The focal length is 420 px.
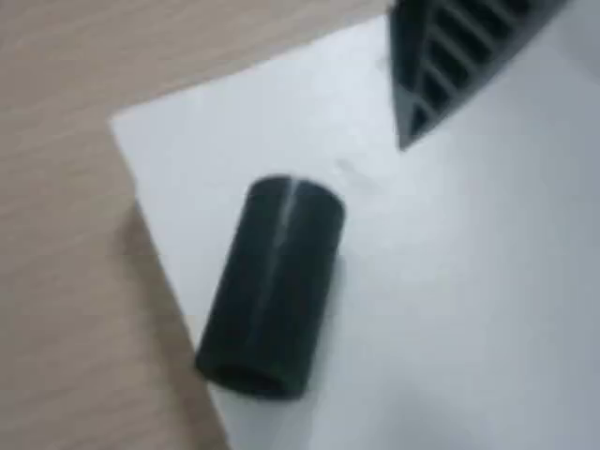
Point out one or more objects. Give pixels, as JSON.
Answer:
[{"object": "white sheet", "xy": [469, 309]}, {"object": "dark sleeve", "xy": [273, 286]}]

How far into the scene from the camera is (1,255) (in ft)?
0.602
